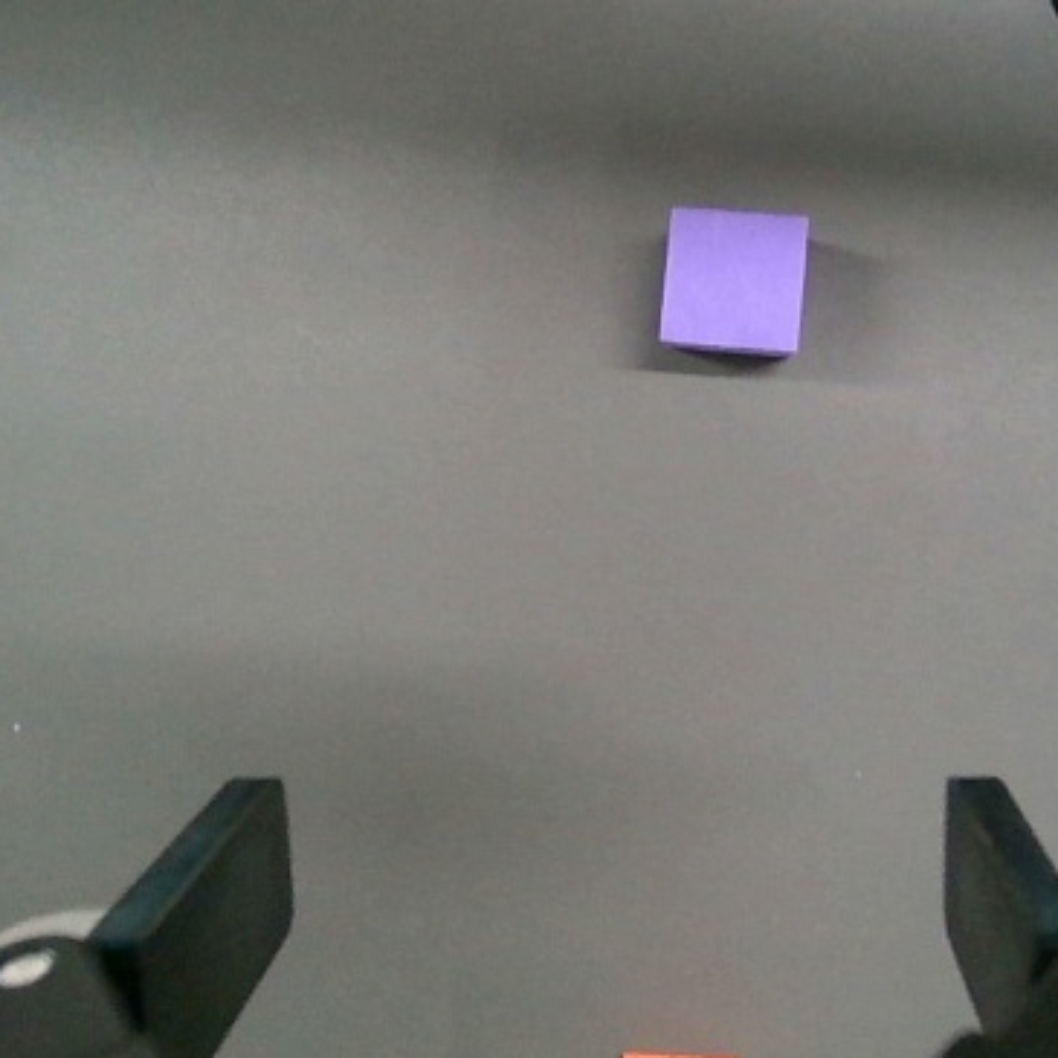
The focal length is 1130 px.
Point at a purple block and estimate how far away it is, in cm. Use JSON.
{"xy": [734, 259], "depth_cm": 48.7}
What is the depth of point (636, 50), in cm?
54.8
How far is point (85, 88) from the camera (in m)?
0.564
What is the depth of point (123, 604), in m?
0.567
